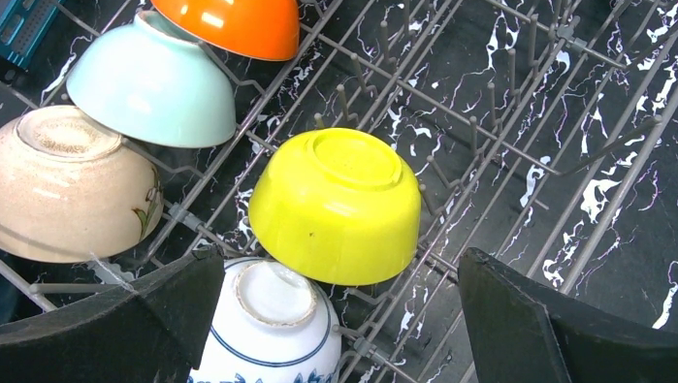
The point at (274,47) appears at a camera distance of 32.4 cm.
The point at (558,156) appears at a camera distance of 36.8 cm.
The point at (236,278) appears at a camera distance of 23.7 cm.
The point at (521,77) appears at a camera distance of 39.2 cm.
